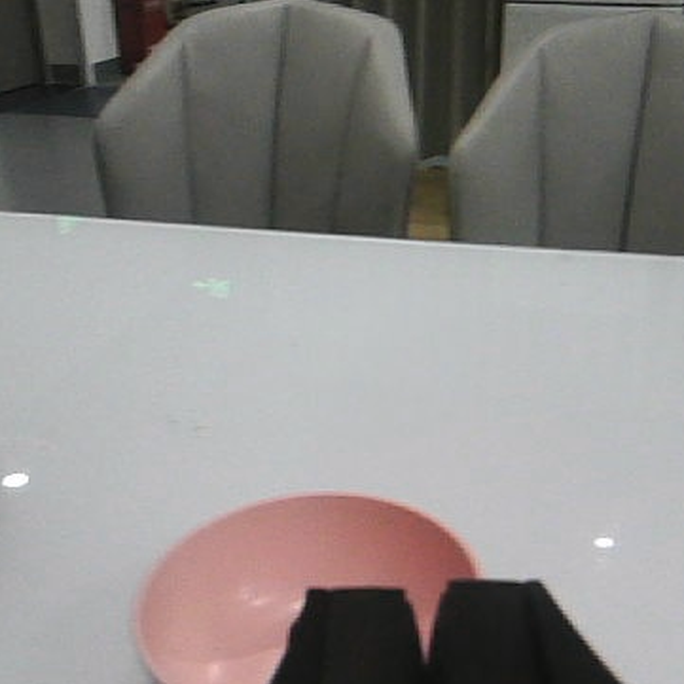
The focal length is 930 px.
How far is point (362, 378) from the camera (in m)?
0.663
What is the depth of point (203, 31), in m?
1.350
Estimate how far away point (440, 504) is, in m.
0.523
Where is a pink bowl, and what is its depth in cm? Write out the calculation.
Pixel: (222, 601)
Endpoints: (146, 664), (440, 527)
Apparent span = √((440 − 146)² + (664 − 527)²) = 324 px
Physical span ≈ 13.6 cm
Distance from the camera = focal length × physical span / apparent span = 930 × 13.6 / 324 = 39.0 cm
